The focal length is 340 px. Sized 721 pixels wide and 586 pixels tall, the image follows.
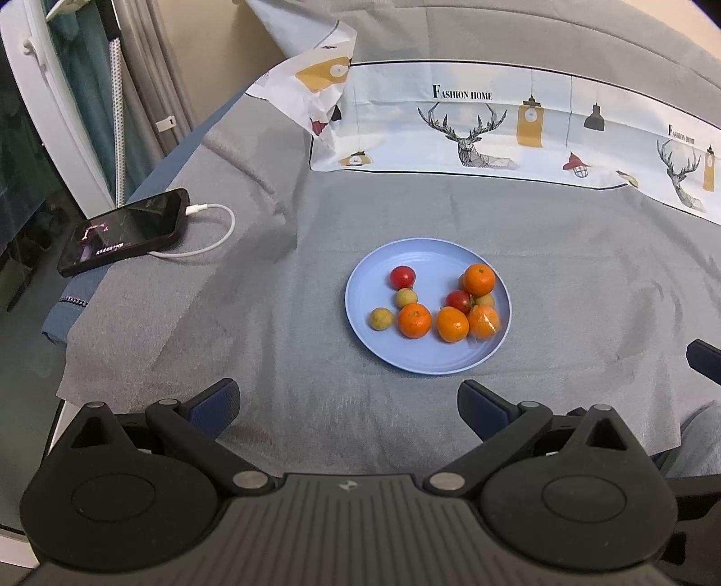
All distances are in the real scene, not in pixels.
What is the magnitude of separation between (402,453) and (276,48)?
0.926 meters

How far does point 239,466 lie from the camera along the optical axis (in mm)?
64

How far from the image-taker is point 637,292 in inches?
14.64

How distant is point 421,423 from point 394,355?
0.080m

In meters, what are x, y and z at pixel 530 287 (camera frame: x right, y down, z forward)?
(0.239, -0.018, 0.404)

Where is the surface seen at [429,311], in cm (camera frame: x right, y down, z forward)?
(8.6, 1.1, 36.6)

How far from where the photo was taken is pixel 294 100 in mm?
502

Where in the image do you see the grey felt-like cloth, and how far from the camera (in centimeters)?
(293, 351), 37.5 centimeters

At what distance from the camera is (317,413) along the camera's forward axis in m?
0.332

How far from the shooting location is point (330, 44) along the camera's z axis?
0.494 metres

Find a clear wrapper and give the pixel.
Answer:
(485, 320)

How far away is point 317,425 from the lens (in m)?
0.324

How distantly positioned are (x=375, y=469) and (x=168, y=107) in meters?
0.966

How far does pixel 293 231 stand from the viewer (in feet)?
1.469

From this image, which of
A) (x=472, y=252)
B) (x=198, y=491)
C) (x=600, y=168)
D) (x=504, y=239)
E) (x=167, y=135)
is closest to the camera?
(x=198, y=491)

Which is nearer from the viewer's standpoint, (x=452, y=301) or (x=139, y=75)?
(x=452, y=301)

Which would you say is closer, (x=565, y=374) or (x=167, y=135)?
(x=565, y=374)

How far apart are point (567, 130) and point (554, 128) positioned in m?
0.032

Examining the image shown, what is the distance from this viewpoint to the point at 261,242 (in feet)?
1.213

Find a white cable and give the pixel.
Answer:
(233, 222)
